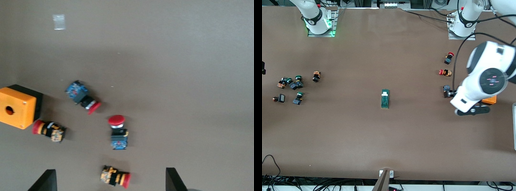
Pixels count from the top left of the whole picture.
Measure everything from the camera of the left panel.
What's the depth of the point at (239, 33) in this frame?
361 mm

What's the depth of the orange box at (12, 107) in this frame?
398 mm

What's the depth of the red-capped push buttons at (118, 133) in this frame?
432 mm

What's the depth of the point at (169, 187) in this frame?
136 mm

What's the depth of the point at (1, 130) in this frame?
497 mm

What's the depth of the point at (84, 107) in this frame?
414 mm

